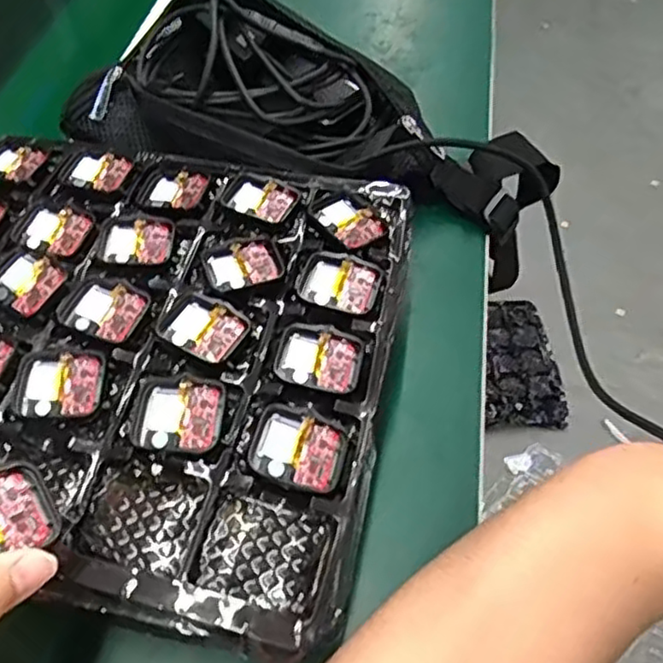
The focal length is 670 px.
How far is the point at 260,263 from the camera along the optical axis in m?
0.375

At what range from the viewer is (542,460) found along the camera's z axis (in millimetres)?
1149

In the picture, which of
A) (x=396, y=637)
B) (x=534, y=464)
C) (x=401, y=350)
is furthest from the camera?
(x=534, y=464)

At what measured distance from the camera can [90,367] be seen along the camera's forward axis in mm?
328

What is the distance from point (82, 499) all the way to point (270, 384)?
0.328ft

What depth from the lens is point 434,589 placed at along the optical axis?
0.294 meters

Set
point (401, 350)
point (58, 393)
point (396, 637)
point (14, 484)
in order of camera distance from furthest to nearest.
1. point (401, 350)
2. point (58, 393)
3. point (396, 637)
4. point (14, 484)

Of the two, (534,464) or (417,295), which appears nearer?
(417,295)

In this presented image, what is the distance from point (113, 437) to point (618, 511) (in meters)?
0.230

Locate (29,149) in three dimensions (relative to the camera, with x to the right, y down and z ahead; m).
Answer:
(-0.201, -0.121, 0.430)

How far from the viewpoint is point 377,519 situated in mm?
354

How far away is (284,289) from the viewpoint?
36.5 centimetres

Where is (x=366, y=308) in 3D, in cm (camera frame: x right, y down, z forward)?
(1.8, -1.2, 36.0)

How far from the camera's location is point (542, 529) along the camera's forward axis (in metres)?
0.307

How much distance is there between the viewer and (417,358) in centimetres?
42.5

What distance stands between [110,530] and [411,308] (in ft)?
0.776

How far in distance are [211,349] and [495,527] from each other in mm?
158

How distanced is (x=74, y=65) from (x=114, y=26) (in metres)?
0.161

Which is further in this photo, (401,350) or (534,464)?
(534,464)

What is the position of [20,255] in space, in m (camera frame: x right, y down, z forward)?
(-0.177, -0.043, 0.370)

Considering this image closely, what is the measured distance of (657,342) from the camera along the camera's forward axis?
50.54 inches

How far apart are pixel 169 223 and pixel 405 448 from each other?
18.8 cm

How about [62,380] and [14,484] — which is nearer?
[14,484]
